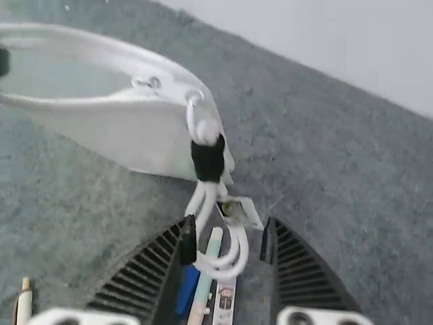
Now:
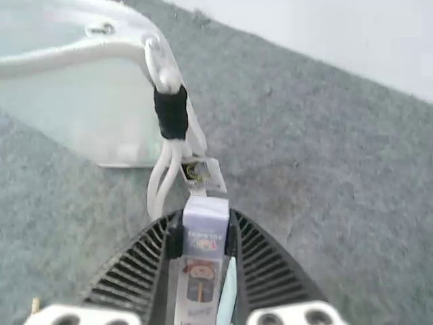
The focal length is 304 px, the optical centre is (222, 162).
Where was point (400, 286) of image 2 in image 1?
[363, 270]
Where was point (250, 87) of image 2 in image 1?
[232, 86]
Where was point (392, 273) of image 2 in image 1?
[355, 258]
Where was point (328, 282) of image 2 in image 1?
hidden
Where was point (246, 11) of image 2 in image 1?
[229, 11]
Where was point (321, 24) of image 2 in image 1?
[299, 27]
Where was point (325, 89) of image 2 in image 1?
[301, 89]
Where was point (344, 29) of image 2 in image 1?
[319, 33]
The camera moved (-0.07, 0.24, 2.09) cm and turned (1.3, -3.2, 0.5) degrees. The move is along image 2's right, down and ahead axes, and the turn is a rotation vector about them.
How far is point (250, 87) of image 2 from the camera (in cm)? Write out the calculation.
Same point in image 1: (232, 86)
Lens distortion: small
Without the rotation = (232, 86) rotated by (-1.3, 3.2, -0.5) degrees = (248, 93)
Disparity in y = 93 - 87 = 6 px, too small to triangulate
Depth ≈ 39.6 cm
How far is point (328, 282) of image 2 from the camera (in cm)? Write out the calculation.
Same point in image 1: hidden, so can't triangulate
Depth ≈ 25.7 cm
